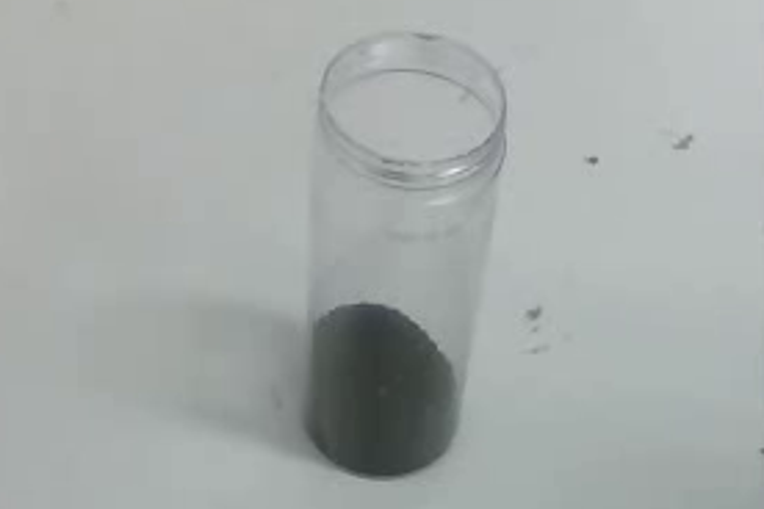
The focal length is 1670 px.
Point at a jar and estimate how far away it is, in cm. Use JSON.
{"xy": [408, 134], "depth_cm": 56.0}
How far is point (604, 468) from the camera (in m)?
0.68
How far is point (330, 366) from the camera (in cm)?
62.1
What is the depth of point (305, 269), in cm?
72.7
